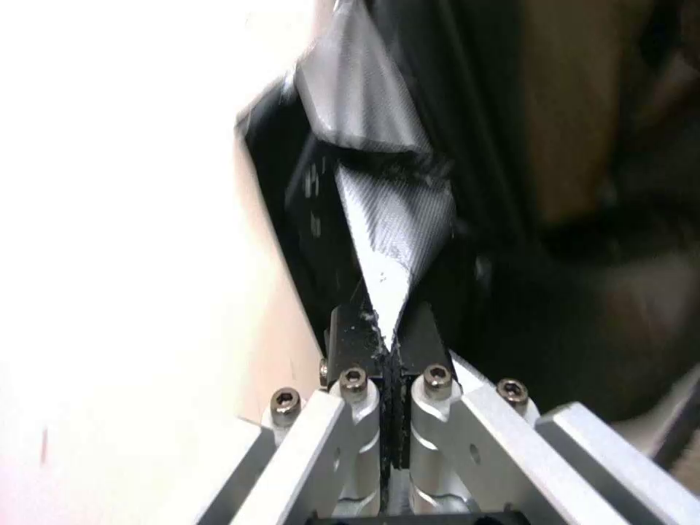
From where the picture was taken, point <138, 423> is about 31 cm away.
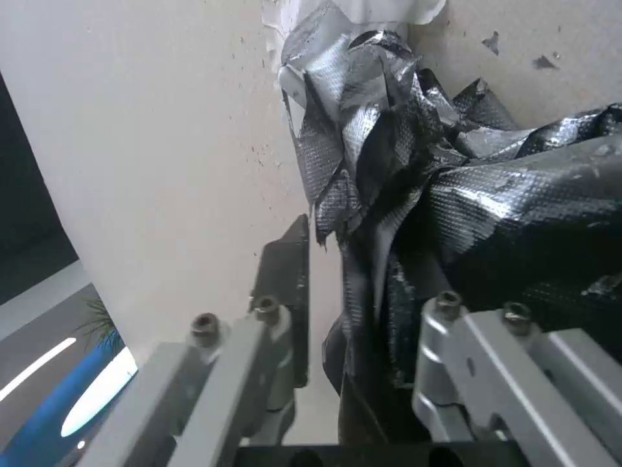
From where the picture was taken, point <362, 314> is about 11 cm away.
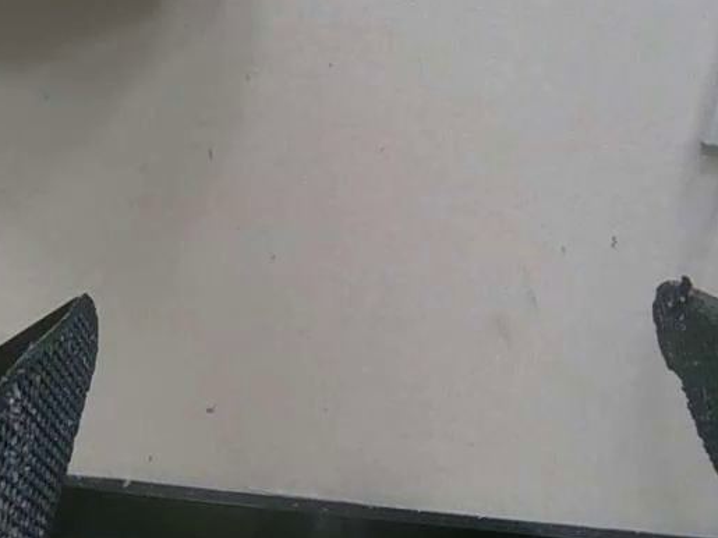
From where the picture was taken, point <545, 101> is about 43 cm away.
